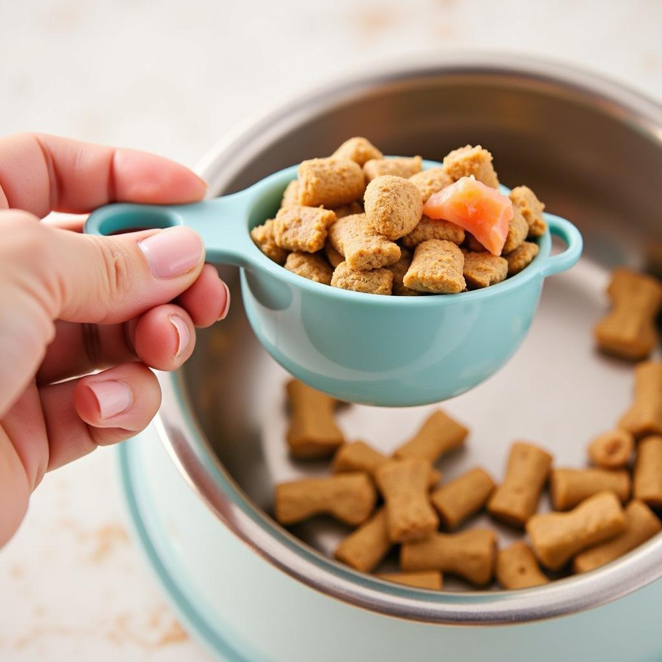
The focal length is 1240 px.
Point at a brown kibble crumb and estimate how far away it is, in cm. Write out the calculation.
Pixel: (362, 244)
Endpoints: (331, 225), (394, 263)
Apparent size = √((394 − 331)² + (263 − 225)²) = 74 px
Actual size ≈ 1.7 cm
Depth = focal length × actual size ÷ apparent size = 1240 × 1.7 ÷ 74 = 28.5 cm
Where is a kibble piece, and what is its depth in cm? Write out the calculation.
Pixel: (327, 499)
Endpoints: (275, 501), (376, 495)
Apparent size = √((376 − 275)² + (501 − 495)²) = 101 px
Actual size ≈ 2.9 cm
Depth = focal length × actual size ÷ apparent size = 1240 × 2.9 ÷ 101 = 35.6 cm
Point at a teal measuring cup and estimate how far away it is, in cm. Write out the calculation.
Pixel: (359, 320)
Endpoints: (85, 228), (514, 352)
Apparent size = √((514 − 85)² + (352 − 228)²) = 447 px
Actual size ≈ 10.8 cm
Depth = focal length × actual size ÷ apparent size = 1240 × 10.8 ÷ 447 = 30.0 cm
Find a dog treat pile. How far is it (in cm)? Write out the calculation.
Pixel: (402, 223)
Endpoints: (255, 227), (545, 225)
Apparent size = √((545 − 255)² + (227 − 225)²) = 290 px
Actual size ≈ 6.8 cm
Depth = focal length × actual size ÷ apparent size = 1240 × 6.8 ÷ 290 = 29.1 cm
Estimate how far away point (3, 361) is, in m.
0.256
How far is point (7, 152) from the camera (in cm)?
31.5
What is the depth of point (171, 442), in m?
0.317
